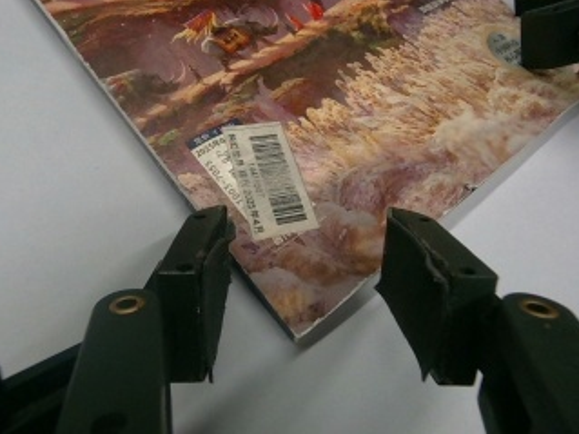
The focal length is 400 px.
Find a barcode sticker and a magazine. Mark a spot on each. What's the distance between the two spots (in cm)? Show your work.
Barcode sticker: pixel (269, 177), depth ≈ 12.1 cm
Magazine: pixel (338, 108), depth ≈ 14.0 cm
Offset in the image plane ≈ 3.6 cm
Depth offset = 14.0 − 12.1 = 1.9 cm
Distance = √(offset in the image plane² + depth offset²) = √(3.6² + 1.9²) = 4.1 cm
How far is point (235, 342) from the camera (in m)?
0.104
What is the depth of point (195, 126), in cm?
12.5
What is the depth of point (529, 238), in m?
0.138
